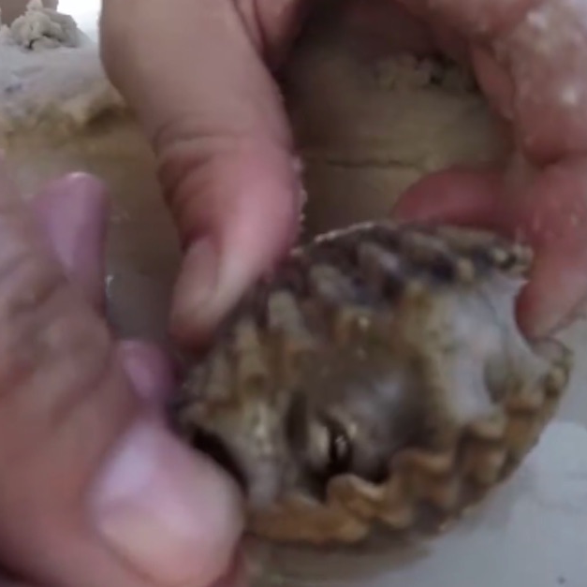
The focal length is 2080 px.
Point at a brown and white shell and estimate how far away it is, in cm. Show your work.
Position in the image: (374, 384)
Edges: (219, 462), (529, 266)
Apparent size = sqrt((529 - 219)^2 + (462 - 266)^2) = 367 px
Actual size: about 4.2 cm
Distance = focal length * actual size / apparent size = 2080 * 4.2 / 367 = 23.8 cm
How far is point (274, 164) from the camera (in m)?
0.279
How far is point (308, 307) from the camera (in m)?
0.243
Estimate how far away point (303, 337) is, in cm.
24.1
